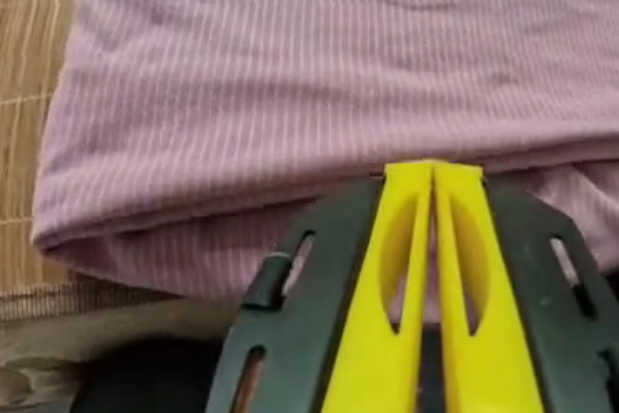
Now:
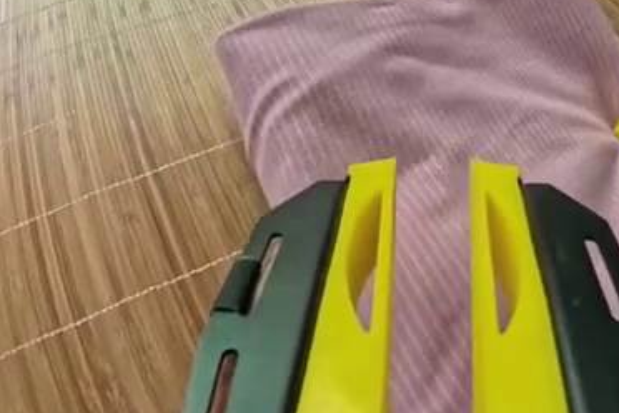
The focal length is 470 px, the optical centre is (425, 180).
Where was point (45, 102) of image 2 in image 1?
out of view
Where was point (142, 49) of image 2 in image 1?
out of view
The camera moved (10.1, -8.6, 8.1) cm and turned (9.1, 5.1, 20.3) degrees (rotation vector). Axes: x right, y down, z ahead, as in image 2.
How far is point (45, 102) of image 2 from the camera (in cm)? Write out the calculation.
Same point in image 1: out of view, so can't triangulate
Estimated depth ≈ 27.3 cm
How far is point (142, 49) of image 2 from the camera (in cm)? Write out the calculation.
Same point in image 1: out of view, so can't triangulate
Estimated depth ≈ 32.0 cm
